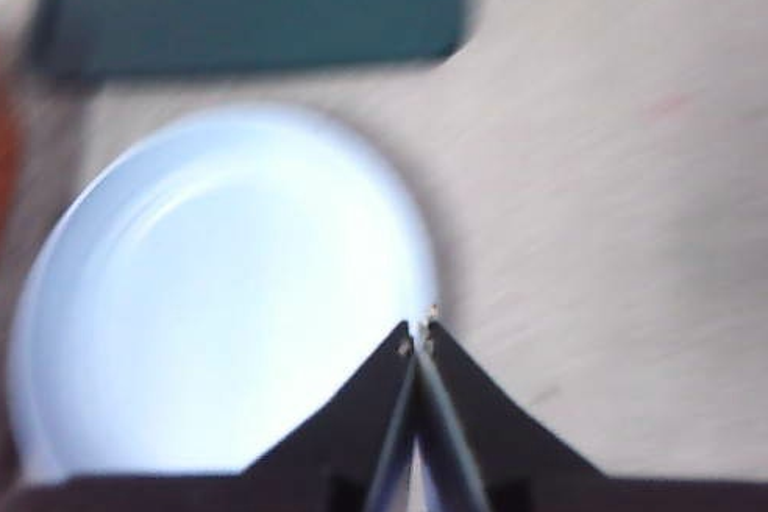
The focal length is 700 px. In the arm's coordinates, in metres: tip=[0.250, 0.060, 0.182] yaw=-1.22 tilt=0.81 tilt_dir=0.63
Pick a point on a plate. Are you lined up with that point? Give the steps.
Plate: pixel (220, 289)
Where the gripper would land if lowered vertically: (541, 445)
Offset right in the image ≈ -0.153 m
Offset up in the image ≈ 0.075 m
Image right, in the arm's axes = (cos(yaw), sin(yaw)) = (cos(-1.22), sin(-1.22)) = (0.344, -0.939)
Image up, in the arm's axes = (-sin(yaw), cos(yaw)) = (0.939, 0.344)
Move = offset right * image right + offset up * image up = -0.153 * (0.344, -0.939) + 0.075 * (0.939, 0.344) = (0.018, 0.169) m
Goal = tip + move = (0.250, 0.060) + (0.018, 0.169) = (0.268, 0.229) m
Length of the move = sqrt(0.018^2 + 0.169^2) = 0.170 m
Lined up (within 0.02 m)? 0.170 >= 0.02, so no
